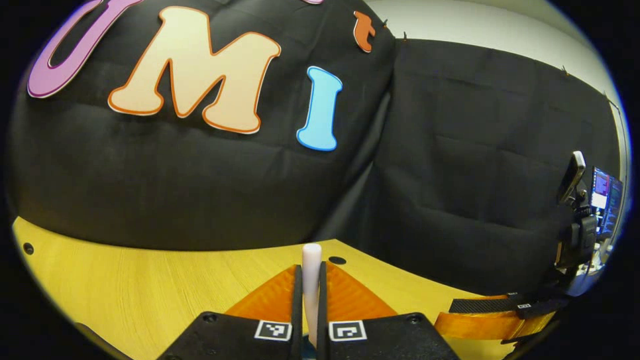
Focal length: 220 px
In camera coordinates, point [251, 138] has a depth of 18.8 inches.
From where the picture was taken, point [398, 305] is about 14.9 inches away.
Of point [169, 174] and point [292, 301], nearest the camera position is point [292, 301].
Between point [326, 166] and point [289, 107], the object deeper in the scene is point [326, 166].
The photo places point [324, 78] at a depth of 23.9 inches.
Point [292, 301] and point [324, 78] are 26.7 inches apart.
